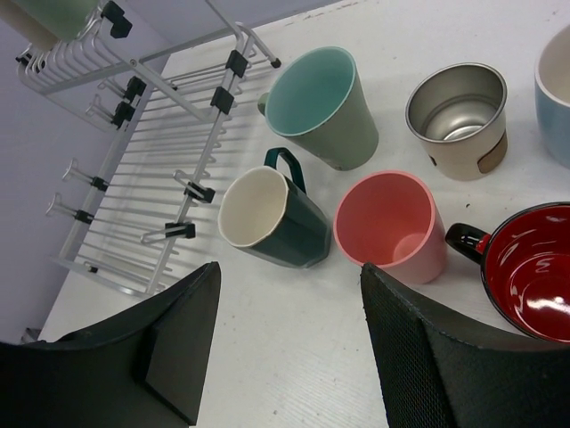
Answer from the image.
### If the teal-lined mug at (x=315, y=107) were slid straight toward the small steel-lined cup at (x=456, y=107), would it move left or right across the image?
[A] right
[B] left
[A]

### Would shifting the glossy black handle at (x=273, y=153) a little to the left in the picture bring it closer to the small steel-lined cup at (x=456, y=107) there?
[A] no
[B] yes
[A]

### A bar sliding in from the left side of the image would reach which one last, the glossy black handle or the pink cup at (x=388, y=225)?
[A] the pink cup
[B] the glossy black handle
[A]

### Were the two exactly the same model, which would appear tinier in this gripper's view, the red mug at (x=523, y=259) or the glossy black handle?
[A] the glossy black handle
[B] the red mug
[A]

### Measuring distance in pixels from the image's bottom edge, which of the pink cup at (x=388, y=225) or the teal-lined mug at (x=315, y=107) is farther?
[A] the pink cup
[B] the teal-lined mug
[B]

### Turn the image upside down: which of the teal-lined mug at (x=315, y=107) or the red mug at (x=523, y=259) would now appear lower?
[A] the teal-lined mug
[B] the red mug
[A]

